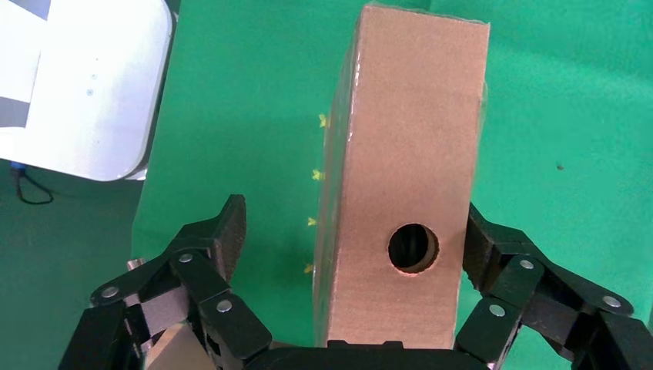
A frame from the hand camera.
Q: I'd like the distance from the camera to pixel 255,255. Measure in inches. Roughly is fine. Digits only.
A: 15
Q: Check which of pixel 276,166 and pixel 455,252 is farther from the camera.
A: pixel 276,166
Q: Under 3 in from the camera, pixel 443,68?
A: nope
Q: Can you tell how far pixel 236,85 is from the camera in inches? Roughly is fine. Digits only.
A: 15
